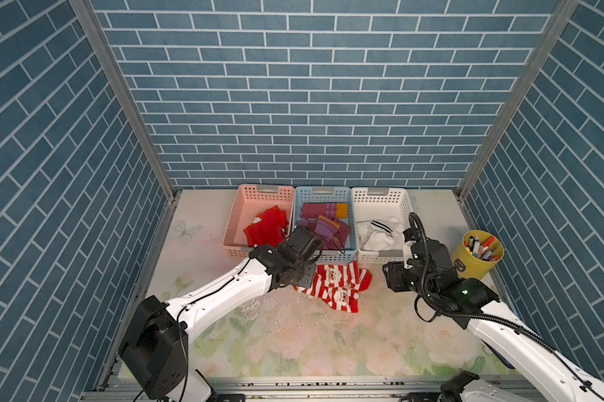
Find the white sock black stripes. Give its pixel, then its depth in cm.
(381, 237), 100.5 cm
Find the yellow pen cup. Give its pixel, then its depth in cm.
(480, 251), 92.4 cm
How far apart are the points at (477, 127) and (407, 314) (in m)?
0.67
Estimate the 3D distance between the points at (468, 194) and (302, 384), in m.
0.96
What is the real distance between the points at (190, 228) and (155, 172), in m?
0.26
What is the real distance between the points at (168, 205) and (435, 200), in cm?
108.9
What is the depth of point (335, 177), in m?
1.22
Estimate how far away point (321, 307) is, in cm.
92.6
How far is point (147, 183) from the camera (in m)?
1.10
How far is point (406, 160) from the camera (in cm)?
115.2
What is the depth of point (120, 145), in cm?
93.7
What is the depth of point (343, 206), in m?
1.14
